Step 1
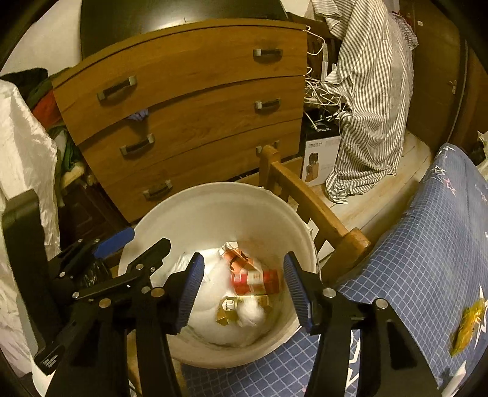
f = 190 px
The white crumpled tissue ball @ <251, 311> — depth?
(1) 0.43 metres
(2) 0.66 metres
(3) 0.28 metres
3

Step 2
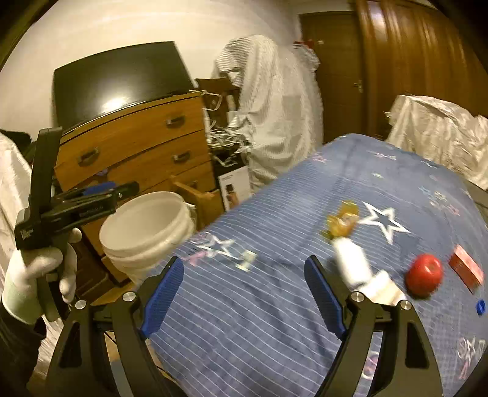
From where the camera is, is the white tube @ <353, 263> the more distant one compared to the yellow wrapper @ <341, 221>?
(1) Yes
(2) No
2

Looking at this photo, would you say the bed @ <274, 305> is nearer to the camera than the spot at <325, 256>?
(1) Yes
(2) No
1

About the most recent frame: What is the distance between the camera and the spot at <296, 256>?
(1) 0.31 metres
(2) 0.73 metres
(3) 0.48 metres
1

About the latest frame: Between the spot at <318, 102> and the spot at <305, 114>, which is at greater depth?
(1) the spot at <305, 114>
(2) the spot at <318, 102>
2

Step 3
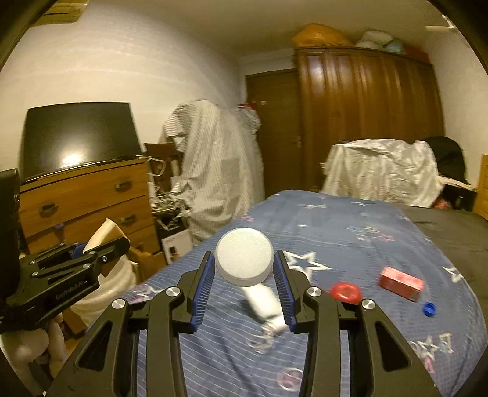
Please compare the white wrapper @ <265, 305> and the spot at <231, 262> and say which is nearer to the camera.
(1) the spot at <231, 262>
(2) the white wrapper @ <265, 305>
1

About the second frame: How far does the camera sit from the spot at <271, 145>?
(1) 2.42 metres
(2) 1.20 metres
2

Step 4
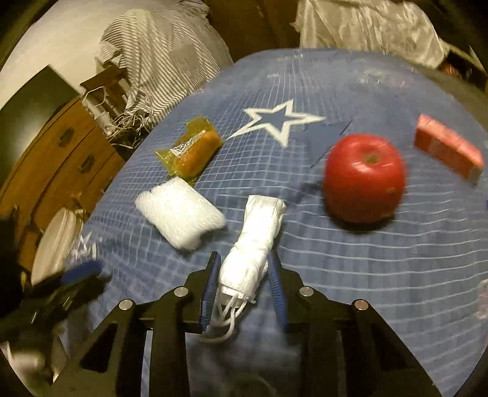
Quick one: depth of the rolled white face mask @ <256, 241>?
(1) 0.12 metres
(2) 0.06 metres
1

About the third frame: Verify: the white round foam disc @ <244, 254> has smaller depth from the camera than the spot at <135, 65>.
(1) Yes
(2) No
1

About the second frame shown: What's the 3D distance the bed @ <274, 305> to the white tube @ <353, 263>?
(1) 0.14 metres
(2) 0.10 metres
1

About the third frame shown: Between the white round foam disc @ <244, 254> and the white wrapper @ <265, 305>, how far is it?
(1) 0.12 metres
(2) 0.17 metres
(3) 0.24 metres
3

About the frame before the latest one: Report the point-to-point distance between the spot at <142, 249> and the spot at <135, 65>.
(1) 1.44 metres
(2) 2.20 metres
1

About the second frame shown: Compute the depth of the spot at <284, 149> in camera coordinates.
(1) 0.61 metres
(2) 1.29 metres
2

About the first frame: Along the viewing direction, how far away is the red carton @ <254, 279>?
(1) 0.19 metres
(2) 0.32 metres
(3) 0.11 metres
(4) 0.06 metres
2

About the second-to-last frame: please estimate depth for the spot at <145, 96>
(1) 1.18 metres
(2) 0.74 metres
1

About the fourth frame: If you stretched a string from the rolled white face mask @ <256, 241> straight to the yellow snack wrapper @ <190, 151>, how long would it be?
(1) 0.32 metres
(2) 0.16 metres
2

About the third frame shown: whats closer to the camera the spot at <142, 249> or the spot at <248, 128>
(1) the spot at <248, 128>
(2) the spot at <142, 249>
2

